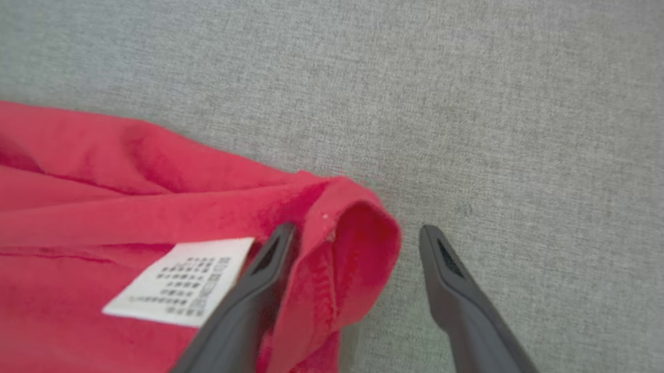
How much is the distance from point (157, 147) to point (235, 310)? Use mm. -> 84 millimetres.
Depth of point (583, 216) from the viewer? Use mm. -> 114 millimetres.
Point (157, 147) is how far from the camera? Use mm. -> 130 millimetres.
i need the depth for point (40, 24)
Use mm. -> 166 millimetres.
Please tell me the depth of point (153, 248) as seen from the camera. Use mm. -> 120 millimetres.
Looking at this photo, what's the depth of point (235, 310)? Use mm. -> 74 millimetres.
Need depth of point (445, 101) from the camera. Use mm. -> 128 millimetres.
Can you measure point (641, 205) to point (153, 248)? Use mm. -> 188 millimetres.
